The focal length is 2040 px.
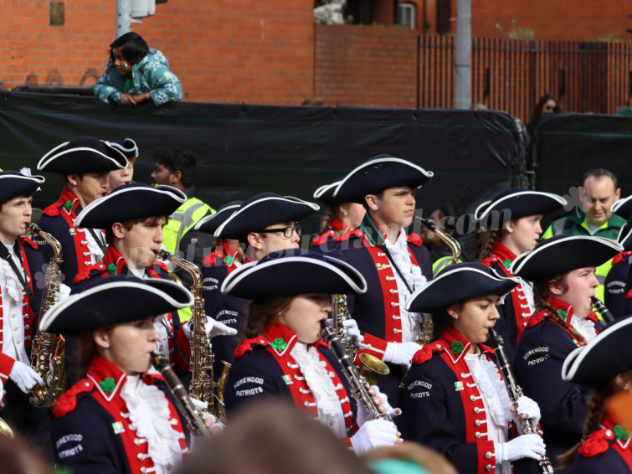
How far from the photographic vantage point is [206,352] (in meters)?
12.2

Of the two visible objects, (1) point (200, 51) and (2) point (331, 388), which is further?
(1) point (200, 51)

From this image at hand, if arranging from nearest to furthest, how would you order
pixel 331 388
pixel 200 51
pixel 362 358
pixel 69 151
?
pixel 331 388 → pixel 362 358 → pixel 69 151 → pixel 200 51

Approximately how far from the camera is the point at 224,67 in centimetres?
3266

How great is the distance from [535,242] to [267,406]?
11.8 m

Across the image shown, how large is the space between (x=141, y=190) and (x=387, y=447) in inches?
297

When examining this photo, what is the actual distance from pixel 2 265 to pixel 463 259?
753 centimetres

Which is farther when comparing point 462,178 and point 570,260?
point 462,178

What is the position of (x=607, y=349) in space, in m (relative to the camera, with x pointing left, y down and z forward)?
(-1.14, 0.44, 8.03)

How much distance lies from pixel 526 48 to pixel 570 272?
30.2m

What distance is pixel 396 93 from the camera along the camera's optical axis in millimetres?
38056

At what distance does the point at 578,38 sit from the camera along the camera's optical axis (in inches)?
1948

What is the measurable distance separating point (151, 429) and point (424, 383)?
2.25 m

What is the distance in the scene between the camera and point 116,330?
27.2ft

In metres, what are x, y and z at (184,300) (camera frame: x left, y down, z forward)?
(0.56, 0.27, 8.76)

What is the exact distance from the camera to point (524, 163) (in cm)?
2027

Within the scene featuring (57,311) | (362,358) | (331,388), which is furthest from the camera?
(362,358)

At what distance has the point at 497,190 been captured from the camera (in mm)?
19993

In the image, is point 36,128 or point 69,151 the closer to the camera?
point 69,151

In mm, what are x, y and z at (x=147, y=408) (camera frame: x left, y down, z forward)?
(692, 704, 8409)

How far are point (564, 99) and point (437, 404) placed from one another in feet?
110

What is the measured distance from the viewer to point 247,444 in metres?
3.14

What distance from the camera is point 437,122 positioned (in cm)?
2014
